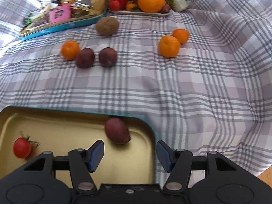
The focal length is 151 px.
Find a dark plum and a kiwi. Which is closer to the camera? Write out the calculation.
Dark plum: pixel (117, 132), depth ≈ 20.9 cm
Kiwi: pixel (107, 26), depth ≈ 30.3 cm
Compare the depths: 20.9 < 30.3
Answer: dark plum
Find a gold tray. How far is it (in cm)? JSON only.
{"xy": [67, 115], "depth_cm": 23.5}
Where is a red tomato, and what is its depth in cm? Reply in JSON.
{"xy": [22, 150], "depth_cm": 19.5}
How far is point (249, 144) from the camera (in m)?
0.223
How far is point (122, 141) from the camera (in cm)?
21.4
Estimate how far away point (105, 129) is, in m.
0.219
